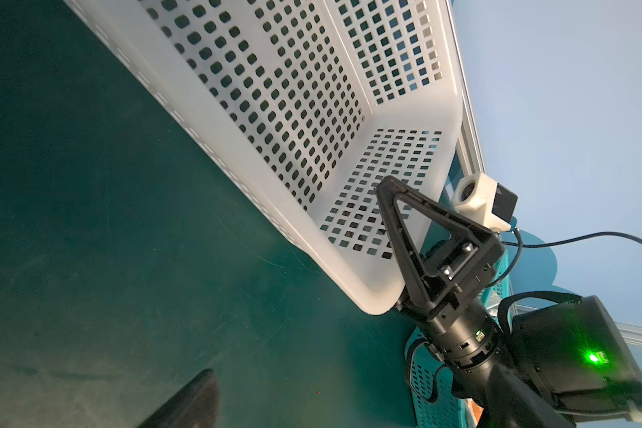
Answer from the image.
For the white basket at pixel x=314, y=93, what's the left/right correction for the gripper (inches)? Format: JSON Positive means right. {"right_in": -1.4}
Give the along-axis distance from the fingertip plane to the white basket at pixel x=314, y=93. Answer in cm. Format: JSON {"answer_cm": 21.7}
